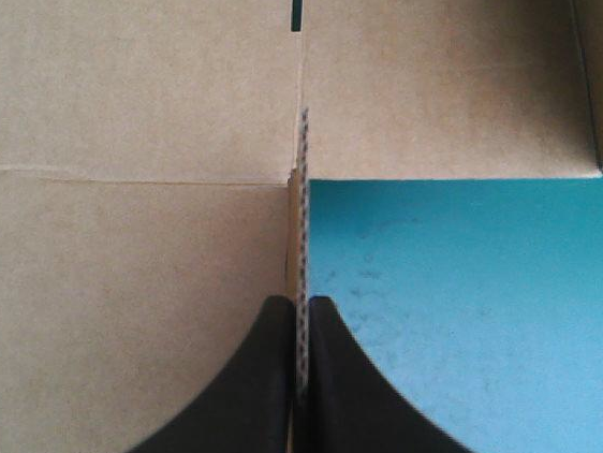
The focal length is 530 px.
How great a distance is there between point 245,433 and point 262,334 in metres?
0.030

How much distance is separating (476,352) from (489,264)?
0.141 feet

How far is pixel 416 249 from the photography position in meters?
0.259

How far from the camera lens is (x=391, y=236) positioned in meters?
0.257

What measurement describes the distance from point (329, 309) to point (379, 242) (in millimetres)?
146

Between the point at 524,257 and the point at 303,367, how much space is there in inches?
8.22

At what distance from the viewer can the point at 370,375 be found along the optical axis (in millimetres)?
88

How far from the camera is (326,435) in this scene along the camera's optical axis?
73 mm

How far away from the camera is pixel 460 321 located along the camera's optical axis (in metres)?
0.256

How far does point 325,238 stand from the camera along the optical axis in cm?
24.8

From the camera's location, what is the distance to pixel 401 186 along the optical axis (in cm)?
26.3

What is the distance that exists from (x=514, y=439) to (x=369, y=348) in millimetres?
78

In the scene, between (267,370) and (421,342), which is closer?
(267,370)

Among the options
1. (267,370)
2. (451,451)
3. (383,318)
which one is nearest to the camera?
(451,451)

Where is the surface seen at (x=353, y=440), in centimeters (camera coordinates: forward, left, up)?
(6.9, -0.7, -2.7)

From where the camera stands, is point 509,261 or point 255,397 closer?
point 255,397

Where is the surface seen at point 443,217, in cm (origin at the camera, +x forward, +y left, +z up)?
(26.6, -7.1, 0.5)

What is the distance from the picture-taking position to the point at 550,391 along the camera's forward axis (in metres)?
0.259

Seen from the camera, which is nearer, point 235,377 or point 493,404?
point 235,377

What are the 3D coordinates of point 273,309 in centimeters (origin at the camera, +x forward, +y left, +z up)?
(11.0, 0.6, -1.7)

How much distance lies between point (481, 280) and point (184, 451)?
222mm

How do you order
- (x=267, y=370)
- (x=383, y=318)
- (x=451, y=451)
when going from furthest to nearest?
(x=383, y=318)
(x=267, y=370)
(x=451, y=451)

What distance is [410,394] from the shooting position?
0.802ft
